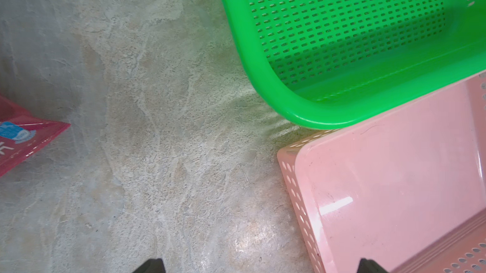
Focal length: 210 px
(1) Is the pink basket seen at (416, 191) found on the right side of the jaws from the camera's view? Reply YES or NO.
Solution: YES.
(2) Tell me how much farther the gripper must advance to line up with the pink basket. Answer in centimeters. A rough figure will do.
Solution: 17 centimetres.
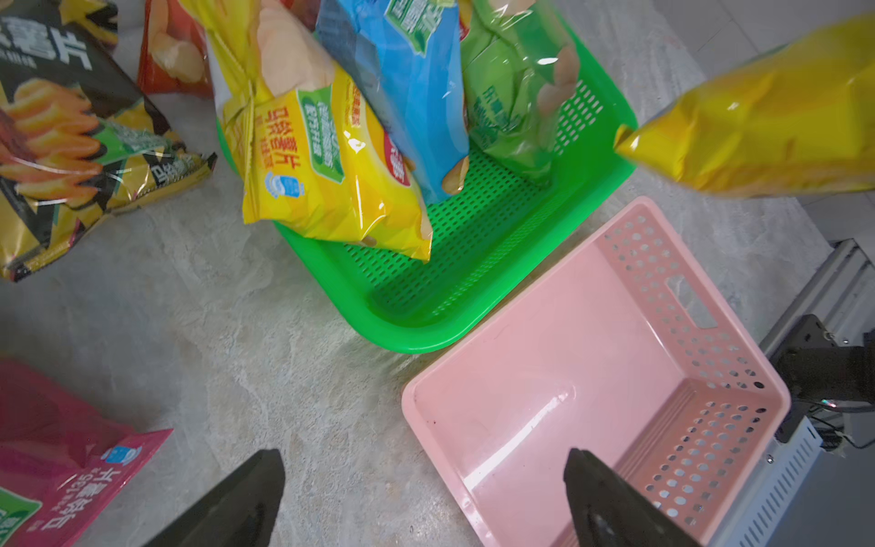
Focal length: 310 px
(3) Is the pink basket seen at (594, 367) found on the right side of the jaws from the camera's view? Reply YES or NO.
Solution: YES.
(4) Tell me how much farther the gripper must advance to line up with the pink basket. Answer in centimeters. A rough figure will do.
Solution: 22 centimetres.
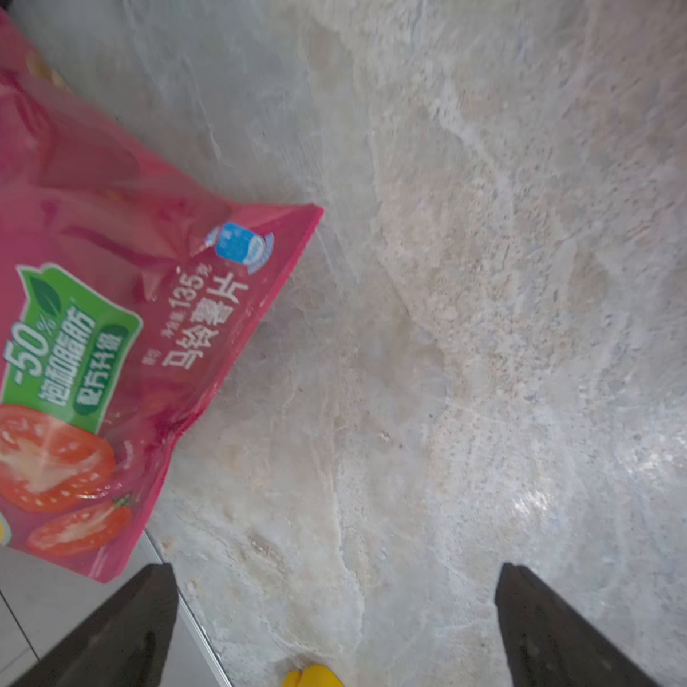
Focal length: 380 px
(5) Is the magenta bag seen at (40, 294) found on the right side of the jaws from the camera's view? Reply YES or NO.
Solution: NO.
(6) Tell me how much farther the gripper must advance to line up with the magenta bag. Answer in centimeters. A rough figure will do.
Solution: 5 centimetres.
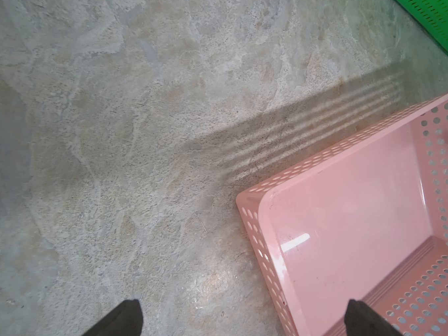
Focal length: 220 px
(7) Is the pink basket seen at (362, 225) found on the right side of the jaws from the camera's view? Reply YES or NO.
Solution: YES.
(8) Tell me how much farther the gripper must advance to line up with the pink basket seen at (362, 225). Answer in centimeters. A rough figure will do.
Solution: 19 centimetres.
